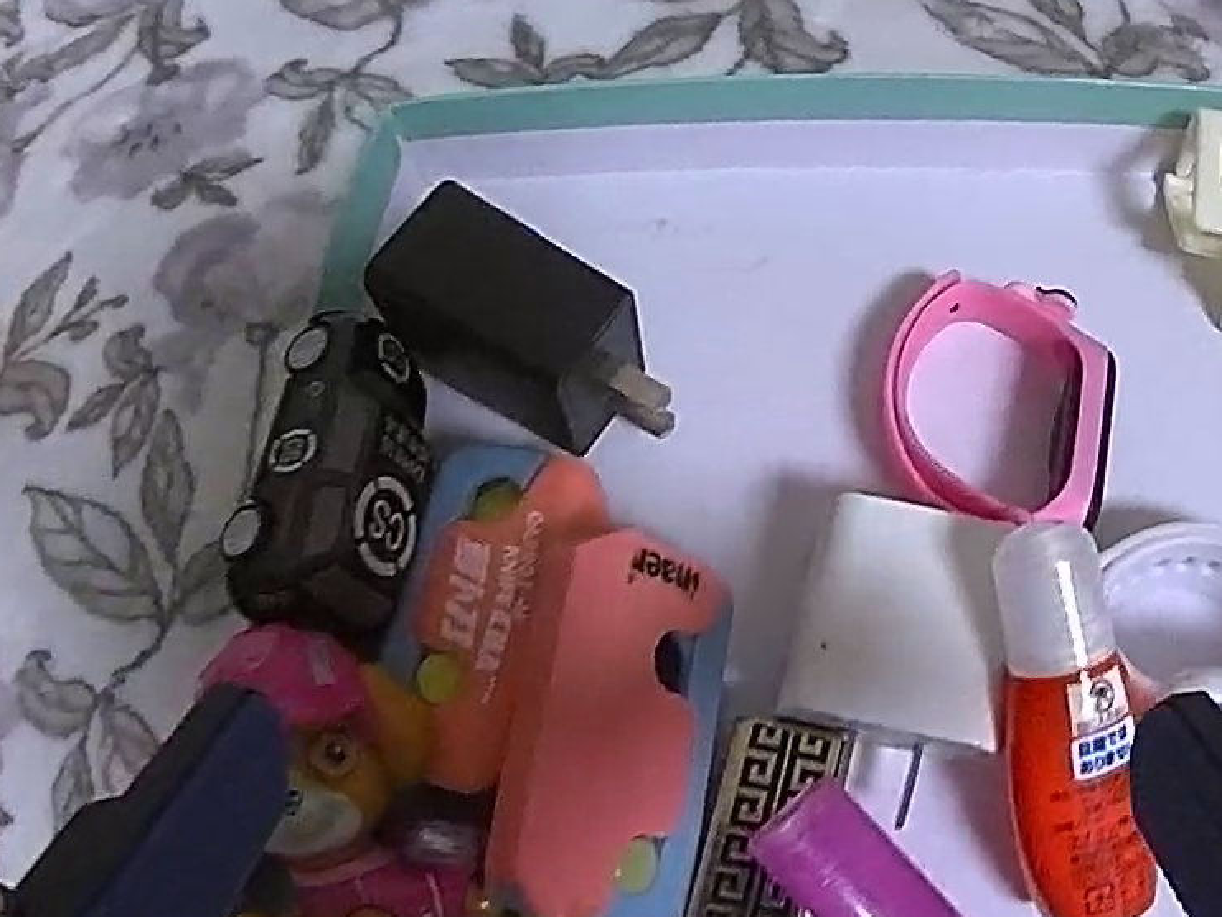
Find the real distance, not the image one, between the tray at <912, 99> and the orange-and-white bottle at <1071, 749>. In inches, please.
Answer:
6.2 inches
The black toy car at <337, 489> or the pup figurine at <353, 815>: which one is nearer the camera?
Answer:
the pup figurine
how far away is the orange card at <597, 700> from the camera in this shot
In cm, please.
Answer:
16.4 centimeters
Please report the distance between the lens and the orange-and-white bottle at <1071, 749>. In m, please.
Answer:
0.154 meters
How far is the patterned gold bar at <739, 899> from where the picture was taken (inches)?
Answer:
6.4 inches
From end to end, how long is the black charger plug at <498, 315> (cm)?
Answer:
7.1 centimeters
